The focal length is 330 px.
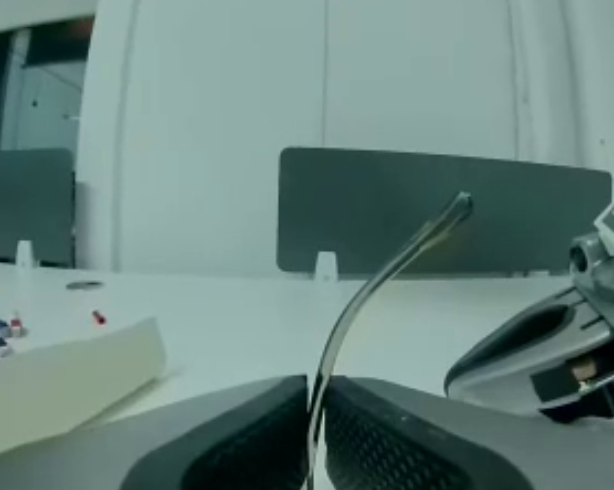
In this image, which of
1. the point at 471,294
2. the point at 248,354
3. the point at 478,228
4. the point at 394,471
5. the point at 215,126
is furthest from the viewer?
the point at 215,126

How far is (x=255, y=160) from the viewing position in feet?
2.379

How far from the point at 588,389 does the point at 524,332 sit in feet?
0.220

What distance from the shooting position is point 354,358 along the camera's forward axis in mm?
328

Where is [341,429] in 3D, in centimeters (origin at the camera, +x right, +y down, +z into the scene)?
(1.1, 6.0, 10.1)

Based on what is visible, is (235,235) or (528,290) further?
(235,235)

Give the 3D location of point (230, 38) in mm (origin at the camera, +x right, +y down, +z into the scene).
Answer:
(-182, -482, 689)

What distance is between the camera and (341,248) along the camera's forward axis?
2.082 feet

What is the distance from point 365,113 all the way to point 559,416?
695mm

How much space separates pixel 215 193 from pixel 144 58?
1.228 ft

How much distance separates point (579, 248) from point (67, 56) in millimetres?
1344

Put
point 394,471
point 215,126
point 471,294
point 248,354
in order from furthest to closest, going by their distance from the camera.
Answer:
1. point 215,126
2. point 471,294
3. point 248,354
4. point 394,471

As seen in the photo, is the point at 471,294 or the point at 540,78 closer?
the point at 471,294

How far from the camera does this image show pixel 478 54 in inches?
28.90

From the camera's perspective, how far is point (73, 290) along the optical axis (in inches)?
19.89

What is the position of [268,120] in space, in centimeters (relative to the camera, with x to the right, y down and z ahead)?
(-8.8, -28.1, 71.8)

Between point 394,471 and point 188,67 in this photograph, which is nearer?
point 394,471

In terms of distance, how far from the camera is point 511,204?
636 mm

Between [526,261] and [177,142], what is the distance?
82.5cm

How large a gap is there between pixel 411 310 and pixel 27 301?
0.576 meters

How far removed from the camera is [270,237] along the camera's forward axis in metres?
0.744

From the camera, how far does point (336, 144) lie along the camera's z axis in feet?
2.414

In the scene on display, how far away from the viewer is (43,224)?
0.611 m
